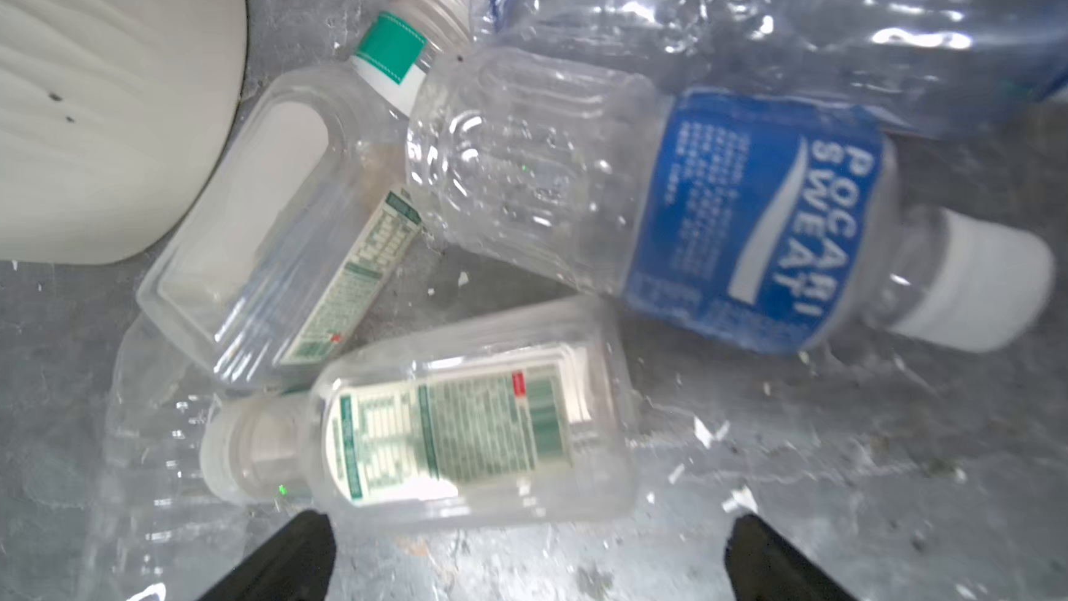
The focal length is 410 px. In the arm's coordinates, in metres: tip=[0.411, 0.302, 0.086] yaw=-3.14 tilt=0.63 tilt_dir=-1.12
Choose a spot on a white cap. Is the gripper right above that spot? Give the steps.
White cap: at (987, 294)
Where the gripper would land: (541, 508)
Error right in the image ≈ 0.104 m
Error up in the image ≈ 0.051 m
Image right, in the arm's axes = (cos(yaw), sin(yaw)) = (cos(-3.14), sin(-3.14)) = (-1.000, -0.002)
Image up, in the arm's axes = (-sin(yaw), cos(yaw)) = (0.002, -1.000)
Move = error right · image right + error up · image up = 0.104 · (-1.000, -0.002) + 0.051 · (0.002, -1.000) = (-0.104, -0.051) m
Goal = tip + move = (0.411, 0.302) + (-0.104, -0.051) = (0.307, 0.251) m
Distance to move = √((-0.104)² + (-0.051)²) = 0.116 m
Lined up (within 0.02 m)? 0.116 ≥ 0.02, so no
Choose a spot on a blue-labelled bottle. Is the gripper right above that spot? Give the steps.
Blue-labelled bottle: at (709, 205)
Where the gripper would land: (541, 508)
Error right in the image ≈ 0.042 m
Error up in the image ≈ 0.070 m
Image right, in the arm's axes = (cos(yaw), sin(yaw)) = (cos(-3.14), sin(-3.14)) = (-1.000, -0.002)
Image up, in the arm's axes = (-sin(yaw), cos(yaw)) = (0.002, -1.000)
Move = error right · image right + error up · image up = 0.042 · (-1.000, -0.002) + 0.070 · (0.002, -1.000) = (-0.042, -0.070) m
Goal = tip + move = (0.411, 0.302) + (-0.042, -0.070) = (0.369, 0.232) m
Distance to move = √((-0.042)² + (-0.070)²) = 0.082 m
Lined up (within 0.02 m)? 0.082 ≥ 0.02, so no
